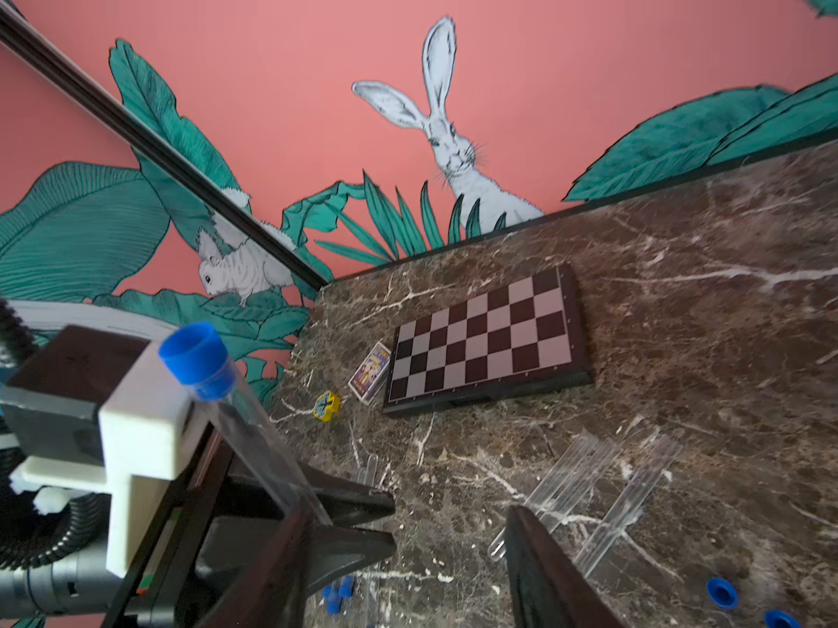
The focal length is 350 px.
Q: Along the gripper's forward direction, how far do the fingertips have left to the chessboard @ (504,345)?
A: About 31.6 cm
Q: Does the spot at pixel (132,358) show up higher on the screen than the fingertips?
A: Yes
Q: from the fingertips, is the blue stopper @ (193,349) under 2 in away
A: No
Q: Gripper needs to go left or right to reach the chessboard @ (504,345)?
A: Right
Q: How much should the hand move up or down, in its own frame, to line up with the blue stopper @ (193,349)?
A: 3.8 cm up
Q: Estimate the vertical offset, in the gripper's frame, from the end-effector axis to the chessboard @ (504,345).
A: 13.0 cm down
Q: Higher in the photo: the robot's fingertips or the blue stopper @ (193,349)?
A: The blue stopper @ (193,349)
